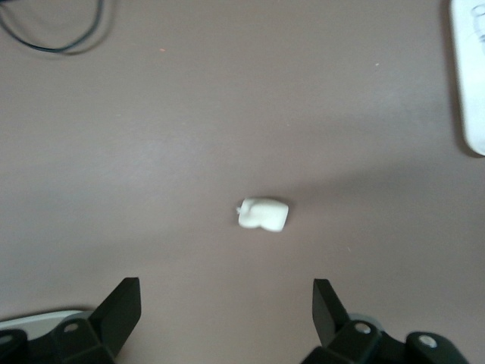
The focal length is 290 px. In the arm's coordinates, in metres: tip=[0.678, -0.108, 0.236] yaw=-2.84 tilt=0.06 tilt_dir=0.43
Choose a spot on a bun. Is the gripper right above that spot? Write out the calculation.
Bun: at (263, 215)
Spot straight below the gripper: (247, 214)
Error right in the image: about 0.022 m
Error up in the image: about -0.002 m
Image right, in the arm's axes = (cos(yaw), sin(yaw)) = (cos(-2.84), sin(-2.84)) = (-0.955, -0.297)
Image up, in the arm's axes = (-sin(yaw), cos(yaw)) = (0.297, -0.955)
Move = error right * image right + error up * image up = 0.022 * (-0.955, -0.297) + (-0.002) * (0.297, -0.955) = (-0.022, -0.005) m
Goal = tip + move = (0.678, -0.108) + (-0.022, -0.005) = (0.656, -0.113) m
Length of the move = sqrt((-0.022)^2 + (-0.005)^2) = 0.023 m
Lined up (within 0.02 m)? 0.023 >= 0.02, so no
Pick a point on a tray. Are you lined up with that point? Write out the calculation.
Tray: at (470, 83)
Spot straight below the gripper: (247, 214)
Error right in the image: about 0.283 m
Error up in the image: about 0.162 m
Image right, in the arm's axes = (cos(yaw), sin(yaw)) = (cos(-2.84), sin(-2.84)) = (-0.955, -0.297)
Image up, in the arm's axes = (-sin(yaw), cos(yaw)) = (0.297, -0.955)
Move = error right * image right + error up * image up = 0.283 * (-0.955, -0.297) + 0.162 * (0.297, -0.955) = (-0.222, -0.239) m
Goal = tip + move = (0.678, -0.108) + (-0.222, -0.239) = (0.456, -0.347) m
Length of the move = sqrt((-0.222)^2 + (-0.239)^2) = 0.326 m
Lined up (within 0.02 m)? 0.326 >= 0.02, so no
